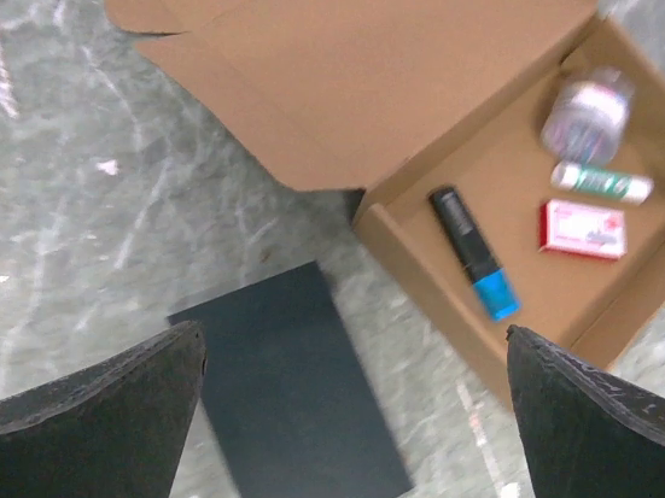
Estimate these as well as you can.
end effector tip to the marker located at (488, 279) distance: 0.247m
end effector tip to the glue stick located at (581, 179) distance: 0.331m
